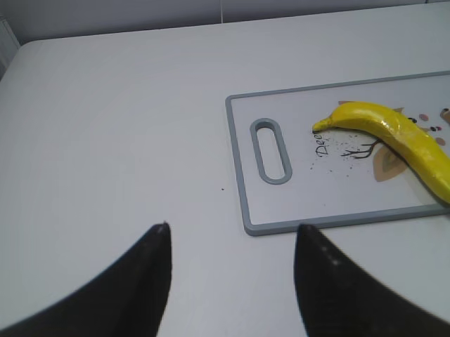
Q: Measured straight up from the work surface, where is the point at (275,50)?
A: 0in
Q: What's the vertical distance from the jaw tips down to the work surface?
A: 9in
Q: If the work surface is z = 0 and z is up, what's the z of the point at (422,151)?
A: 1in
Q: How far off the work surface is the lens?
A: 14in
